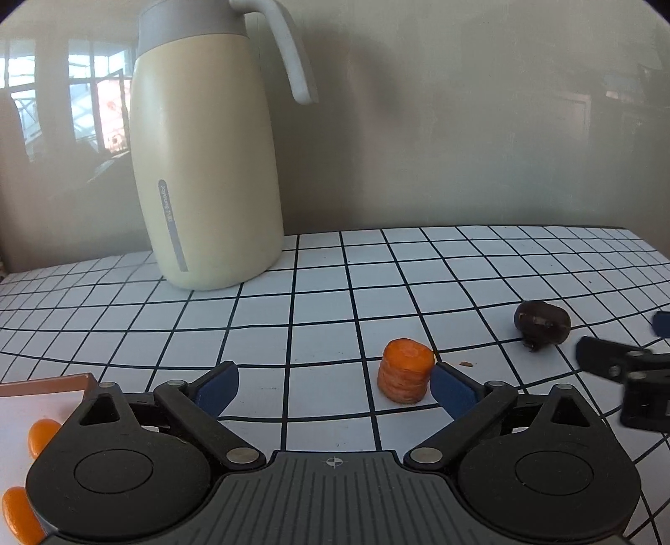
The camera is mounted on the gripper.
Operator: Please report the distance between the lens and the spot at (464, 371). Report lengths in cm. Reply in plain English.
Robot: That's 17.9 centimetres.
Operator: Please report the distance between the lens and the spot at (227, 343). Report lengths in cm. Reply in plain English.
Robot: That's 21.0 centimetres.
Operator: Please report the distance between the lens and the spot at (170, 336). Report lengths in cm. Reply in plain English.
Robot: That's 21.6 centimetres.
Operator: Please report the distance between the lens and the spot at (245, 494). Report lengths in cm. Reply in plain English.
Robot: That's 4.8 centimetres.
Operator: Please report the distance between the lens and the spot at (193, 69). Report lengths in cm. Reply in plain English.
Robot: That's 17.4 centimetres.
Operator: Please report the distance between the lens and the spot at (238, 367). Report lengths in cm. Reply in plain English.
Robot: That's 19.1 centimetres.
